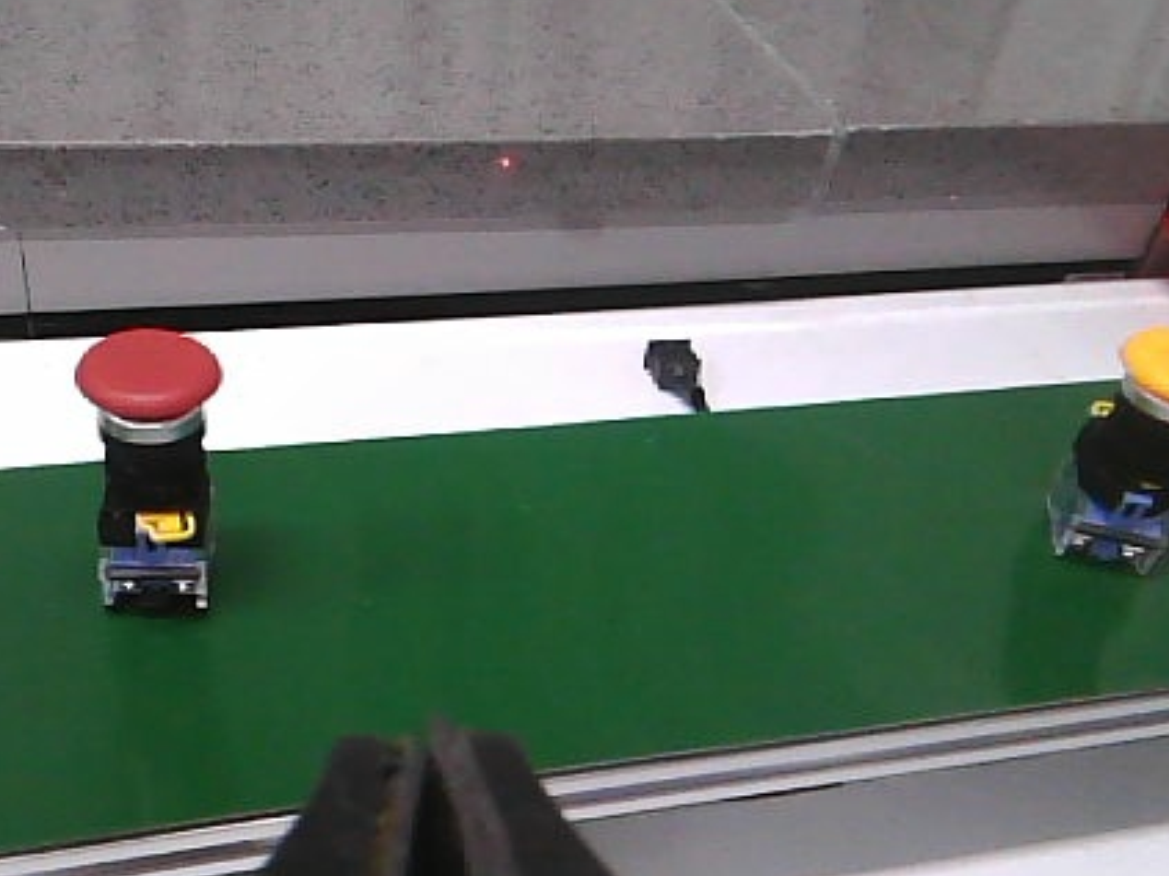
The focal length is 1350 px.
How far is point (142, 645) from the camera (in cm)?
38.4
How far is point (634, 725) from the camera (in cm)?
37.6
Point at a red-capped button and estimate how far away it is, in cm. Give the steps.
Position in the image: (147, 374)
Edges: (75, 375), (219, 375)
Size in pixels = 219 − 75 = 144 px
Real size ≈ 3.6 cm
Depth = focal length × real size ÷ size in pixels = 1350 × 3.6 ÷ 144 = 33.8 cm
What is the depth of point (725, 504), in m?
0.452
